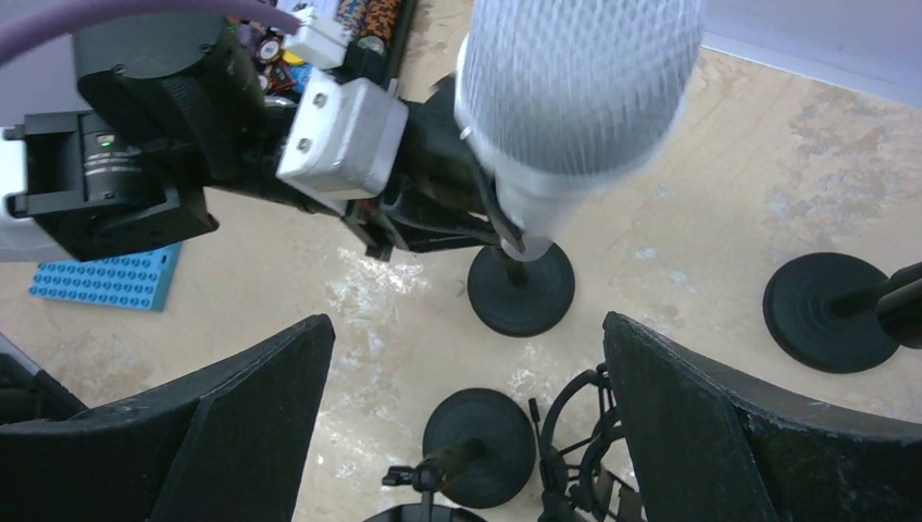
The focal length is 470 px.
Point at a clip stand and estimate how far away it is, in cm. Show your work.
Location: (843, 310)
Opposite edges: (842, 255), (842, 372)
Size in pixels = 372 − 255 = 117 px
Physical size ≈ 10.7 cm
Depth = focal length × physical size / size in pixels = 470 × 10.7 / 117 = 43.0 cm
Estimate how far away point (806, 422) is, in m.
0.07
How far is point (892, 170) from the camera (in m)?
0.45
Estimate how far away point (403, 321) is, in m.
0.51
